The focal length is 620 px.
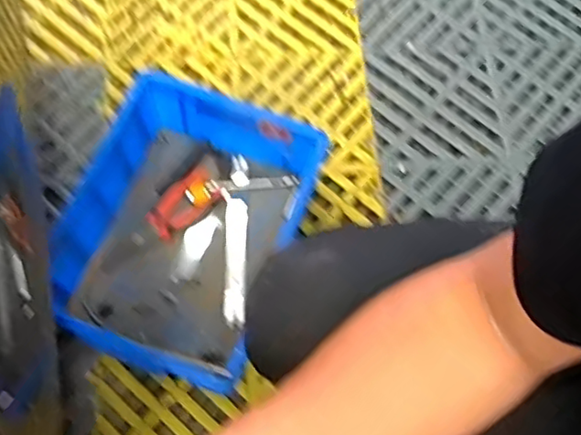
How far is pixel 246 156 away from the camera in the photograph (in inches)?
34.22

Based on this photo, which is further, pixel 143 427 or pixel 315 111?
pixel 315 111

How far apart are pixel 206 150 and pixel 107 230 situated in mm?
185

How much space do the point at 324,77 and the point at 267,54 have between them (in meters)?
0.10

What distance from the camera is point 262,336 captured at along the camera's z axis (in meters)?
0.48

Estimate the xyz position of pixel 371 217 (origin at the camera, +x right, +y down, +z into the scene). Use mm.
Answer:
(114, -1, 887)

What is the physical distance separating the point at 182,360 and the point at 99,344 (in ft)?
0.32

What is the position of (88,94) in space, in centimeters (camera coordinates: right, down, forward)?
(-30.3, -18.4, 91.3)

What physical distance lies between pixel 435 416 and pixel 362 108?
628mm

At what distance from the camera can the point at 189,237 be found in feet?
2.75

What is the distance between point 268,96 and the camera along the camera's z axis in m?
0.94

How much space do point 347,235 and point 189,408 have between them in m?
0.41

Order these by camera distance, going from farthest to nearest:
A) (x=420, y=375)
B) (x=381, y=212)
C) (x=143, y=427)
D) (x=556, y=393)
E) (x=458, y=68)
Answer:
(x=458, y=68)
(x=381, y=212)
(x=143, y=427)
(x=556, y=393)
(x=420, y=375)

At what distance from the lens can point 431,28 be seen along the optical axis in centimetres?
100.1

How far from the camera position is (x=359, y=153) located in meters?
0.91

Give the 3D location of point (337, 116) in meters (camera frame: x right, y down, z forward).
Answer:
(0.070, -0.152, 0.935)

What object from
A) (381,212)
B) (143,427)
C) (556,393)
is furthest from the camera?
(381,212)

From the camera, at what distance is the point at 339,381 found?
15.24 inches

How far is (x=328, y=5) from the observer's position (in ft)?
3.29

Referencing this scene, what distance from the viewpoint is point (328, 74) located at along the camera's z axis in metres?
0.96

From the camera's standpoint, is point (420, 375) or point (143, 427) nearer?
point (420, 375)

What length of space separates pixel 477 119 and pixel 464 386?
64.7 cm

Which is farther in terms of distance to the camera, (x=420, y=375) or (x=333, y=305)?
(x=333, y=305)
